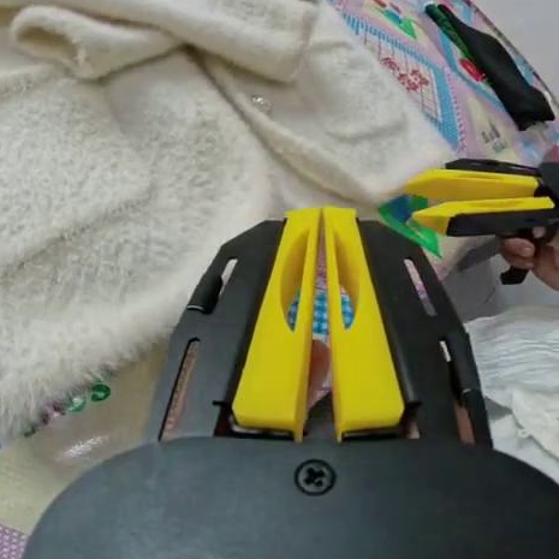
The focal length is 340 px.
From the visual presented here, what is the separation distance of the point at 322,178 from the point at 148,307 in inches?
7.36

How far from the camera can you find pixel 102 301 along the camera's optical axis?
0.199m

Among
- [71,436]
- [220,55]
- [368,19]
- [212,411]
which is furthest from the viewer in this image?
[368,19]

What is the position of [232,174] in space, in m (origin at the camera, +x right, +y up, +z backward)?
(-0.038, 0.079, -0.253)

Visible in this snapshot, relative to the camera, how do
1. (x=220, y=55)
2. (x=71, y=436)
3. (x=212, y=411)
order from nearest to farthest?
(x=212, y=411), (x=71, y=436), (x=220, y=55)

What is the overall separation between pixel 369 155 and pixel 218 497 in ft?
1.192

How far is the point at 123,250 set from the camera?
21.4cm

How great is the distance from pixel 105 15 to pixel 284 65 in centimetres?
19.3

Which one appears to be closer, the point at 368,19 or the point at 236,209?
the point at 236,209

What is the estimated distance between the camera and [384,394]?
69 mm

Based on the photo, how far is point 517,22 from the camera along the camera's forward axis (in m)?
0.891

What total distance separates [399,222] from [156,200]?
26.3cm

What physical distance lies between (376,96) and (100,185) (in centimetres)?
36.5

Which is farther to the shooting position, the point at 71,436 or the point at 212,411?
the point at 71,436

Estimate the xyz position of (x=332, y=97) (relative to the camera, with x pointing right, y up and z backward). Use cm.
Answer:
(6.0, 21.8, -36.5)

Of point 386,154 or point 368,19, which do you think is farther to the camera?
point 368,19

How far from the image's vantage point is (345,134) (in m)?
0.349

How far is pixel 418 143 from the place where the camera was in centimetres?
39.0

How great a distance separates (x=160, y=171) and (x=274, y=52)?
0.610ft

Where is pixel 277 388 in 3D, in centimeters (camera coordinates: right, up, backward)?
(-0.1, -2.4, -7.3)

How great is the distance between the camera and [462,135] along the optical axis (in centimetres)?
53.2

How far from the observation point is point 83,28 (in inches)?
8.03

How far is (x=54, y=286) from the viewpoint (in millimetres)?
188
